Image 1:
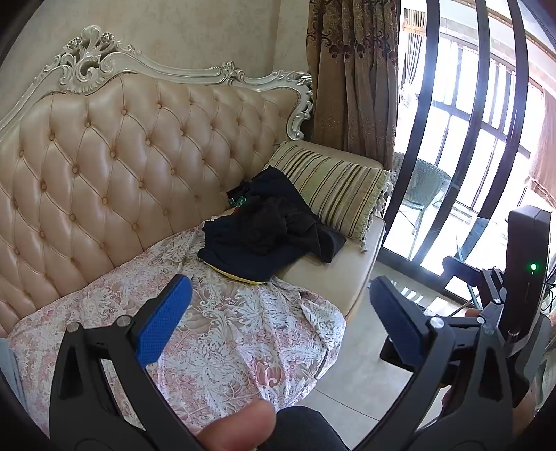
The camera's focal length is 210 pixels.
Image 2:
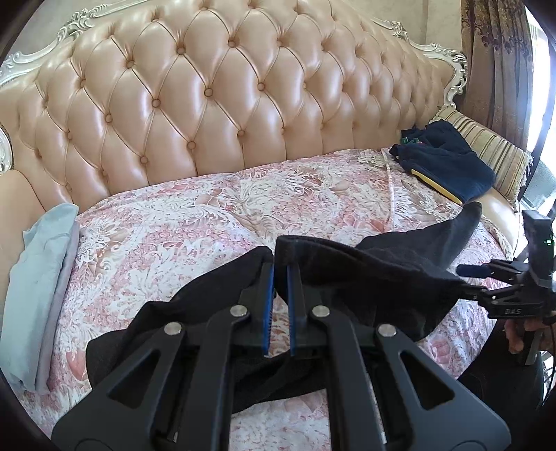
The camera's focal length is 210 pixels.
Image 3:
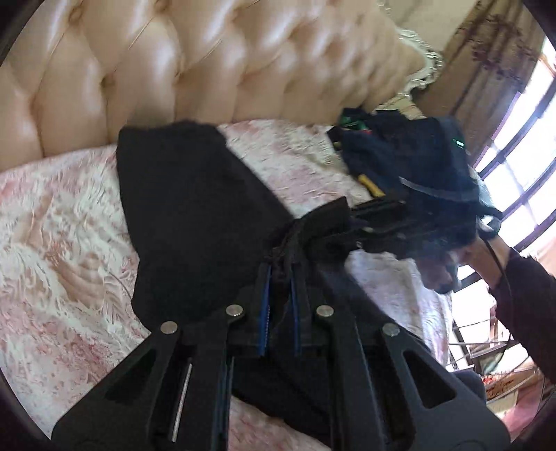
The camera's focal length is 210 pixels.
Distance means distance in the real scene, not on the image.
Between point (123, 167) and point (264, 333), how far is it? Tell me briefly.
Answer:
Just about 26.2cm.
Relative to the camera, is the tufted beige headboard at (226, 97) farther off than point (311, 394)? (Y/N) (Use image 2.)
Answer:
Y
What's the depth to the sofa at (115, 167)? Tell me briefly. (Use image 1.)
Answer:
I'd estimate 48.9cm.
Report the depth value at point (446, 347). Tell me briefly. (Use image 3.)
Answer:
The depth is 25.3cm.
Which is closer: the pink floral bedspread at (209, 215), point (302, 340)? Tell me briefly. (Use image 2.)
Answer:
It looks like point (302, 340) is nearer.
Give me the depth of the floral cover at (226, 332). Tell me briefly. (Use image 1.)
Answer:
40.9cm, roughly.
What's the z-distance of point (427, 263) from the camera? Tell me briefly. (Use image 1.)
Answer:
Point (427, 263) sits about 122.7cm away.
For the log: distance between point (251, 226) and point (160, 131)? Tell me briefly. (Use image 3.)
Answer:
Roughly 19.3cm in a straight line.
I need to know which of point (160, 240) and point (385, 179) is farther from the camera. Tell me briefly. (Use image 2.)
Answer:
Point (385, 179) sits farther back.
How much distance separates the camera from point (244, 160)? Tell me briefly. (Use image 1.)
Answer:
Roughly 94.4cm from the viewpoint.
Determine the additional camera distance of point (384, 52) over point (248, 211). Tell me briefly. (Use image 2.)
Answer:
17.5cm behind.
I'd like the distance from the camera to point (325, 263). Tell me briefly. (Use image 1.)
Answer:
Roughly 63.5cm from the viewpoint.
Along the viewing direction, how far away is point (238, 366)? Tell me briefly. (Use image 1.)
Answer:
34.8cm from the camera.
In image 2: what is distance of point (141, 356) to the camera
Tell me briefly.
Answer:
It's about 5.0cm away.
